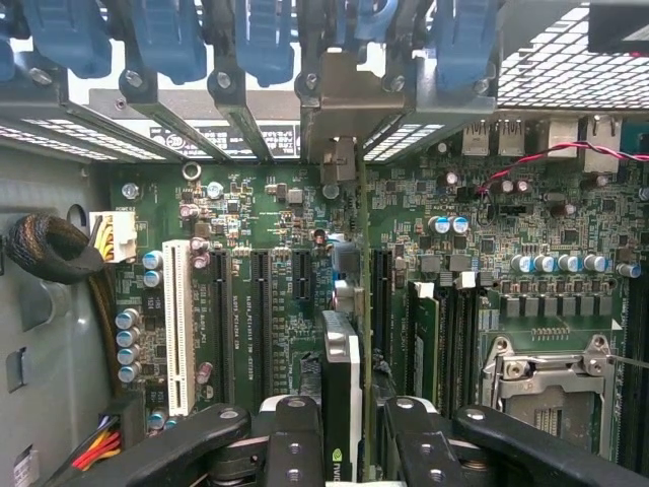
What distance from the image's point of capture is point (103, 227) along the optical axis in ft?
0.574

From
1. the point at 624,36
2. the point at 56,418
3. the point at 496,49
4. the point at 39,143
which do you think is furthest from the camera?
the point at 56,418

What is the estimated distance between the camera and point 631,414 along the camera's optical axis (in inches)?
8.79

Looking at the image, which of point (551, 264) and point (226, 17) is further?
point (551, 264)

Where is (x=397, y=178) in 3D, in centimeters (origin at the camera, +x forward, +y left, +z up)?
(20.6, -3.8, 3.6)

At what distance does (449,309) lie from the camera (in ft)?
0.687

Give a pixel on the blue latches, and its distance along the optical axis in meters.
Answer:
[259,41], 0.080 meters

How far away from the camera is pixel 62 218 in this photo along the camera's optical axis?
0.559ft

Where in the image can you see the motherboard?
[263, 233]

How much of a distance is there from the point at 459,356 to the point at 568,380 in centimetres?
6.2

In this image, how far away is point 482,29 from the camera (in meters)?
0.080

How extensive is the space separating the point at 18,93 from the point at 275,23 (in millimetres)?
62

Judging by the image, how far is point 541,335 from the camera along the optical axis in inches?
8.52

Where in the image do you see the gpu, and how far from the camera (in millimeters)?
(343,375), 122 millimeters

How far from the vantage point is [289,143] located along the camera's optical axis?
0.660 ft

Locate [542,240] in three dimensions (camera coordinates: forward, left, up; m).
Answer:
(0.212, -0.117, 0.004)

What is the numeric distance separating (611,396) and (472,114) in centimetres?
20.9

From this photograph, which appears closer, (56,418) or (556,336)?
(56,418)

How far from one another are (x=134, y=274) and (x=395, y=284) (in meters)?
0.134

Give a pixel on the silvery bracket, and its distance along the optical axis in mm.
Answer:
[351, 112], 99 mm

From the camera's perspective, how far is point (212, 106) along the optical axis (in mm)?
200
